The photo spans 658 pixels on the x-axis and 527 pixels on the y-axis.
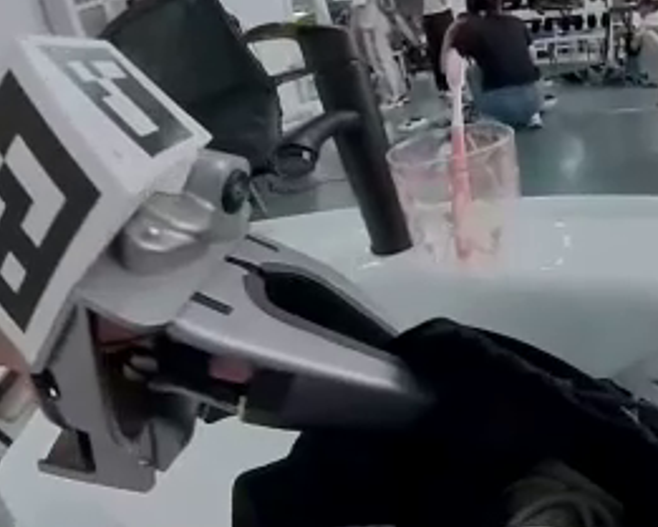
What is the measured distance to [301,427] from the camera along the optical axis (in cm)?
13.6

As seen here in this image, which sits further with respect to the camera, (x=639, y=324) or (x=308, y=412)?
(x=639, y=324)

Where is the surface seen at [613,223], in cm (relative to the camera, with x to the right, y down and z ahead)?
(20.8, -4.2, 23.8)

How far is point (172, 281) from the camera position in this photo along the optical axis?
13.5cm

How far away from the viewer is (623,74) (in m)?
2.53

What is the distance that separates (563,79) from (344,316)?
387.6 cm

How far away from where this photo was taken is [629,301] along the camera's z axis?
189mm

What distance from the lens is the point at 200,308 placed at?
0.427 feet

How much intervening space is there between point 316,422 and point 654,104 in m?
2.86

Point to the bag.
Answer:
(535,412)

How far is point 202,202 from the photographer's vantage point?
157mm

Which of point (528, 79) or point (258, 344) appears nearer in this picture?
point (258, 344)

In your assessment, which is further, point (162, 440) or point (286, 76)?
point (286, 76)

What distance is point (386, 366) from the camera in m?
0.14

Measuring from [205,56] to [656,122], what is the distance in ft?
7.11

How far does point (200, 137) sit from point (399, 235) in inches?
7.67

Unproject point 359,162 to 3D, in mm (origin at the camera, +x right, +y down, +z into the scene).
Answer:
(20, -76, 304)

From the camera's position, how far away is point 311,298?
0.18m
